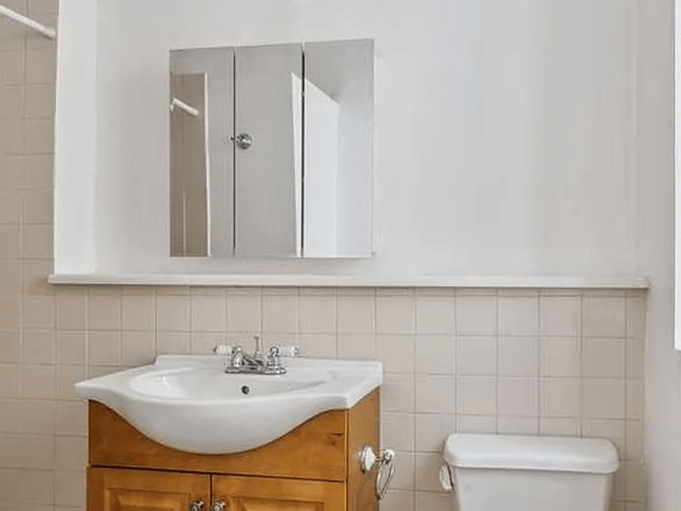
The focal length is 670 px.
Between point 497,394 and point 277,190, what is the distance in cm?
84

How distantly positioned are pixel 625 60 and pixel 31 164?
1.73 meters

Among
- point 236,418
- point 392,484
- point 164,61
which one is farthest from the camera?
point 164,61

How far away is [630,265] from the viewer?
170cm

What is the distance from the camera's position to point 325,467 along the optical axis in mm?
1541

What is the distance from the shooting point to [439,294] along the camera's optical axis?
1.80 metres

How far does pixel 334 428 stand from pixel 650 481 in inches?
31.3

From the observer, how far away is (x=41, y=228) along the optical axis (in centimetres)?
213

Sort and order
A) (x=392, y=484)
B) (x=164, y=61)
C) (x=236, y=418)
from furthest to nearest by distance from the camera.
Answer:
(x=164, y=61) > (x=392, y=484) > (x=236, y=418)

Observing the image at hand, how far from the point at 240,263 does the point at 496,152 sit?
0.82 m

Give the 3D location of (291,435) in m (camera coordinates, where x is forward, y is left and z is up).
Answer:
(1.56, 0.11, -0.41)

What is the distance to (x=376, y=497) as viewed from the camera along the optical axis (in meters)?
1.80

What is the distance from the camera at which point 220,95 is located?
2.04 metres

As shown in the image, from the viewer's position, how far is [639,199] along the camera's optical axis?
1642 millimetres

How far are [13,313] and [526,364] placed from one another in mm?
1530

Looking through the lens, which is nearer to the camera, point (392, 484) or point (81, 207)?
point (392, 484)

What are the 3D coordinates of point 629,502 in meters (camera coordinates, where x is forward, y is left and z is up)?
(1.64, -0.76, -0.65)

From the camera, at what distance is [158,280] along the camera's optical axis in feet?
6.63

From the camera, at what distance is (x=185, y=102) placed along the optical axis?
6.81 feet

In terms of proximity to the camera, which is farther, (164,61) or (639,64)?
(164,61)

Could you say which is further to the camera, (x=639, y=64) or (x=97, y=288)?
(x=97, y=288)

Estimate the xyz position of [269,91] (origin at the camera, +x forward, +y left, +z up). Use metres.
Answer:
(1.98, 0.19, 0.47)

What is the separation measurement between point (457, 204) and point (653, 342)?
2.12 ft
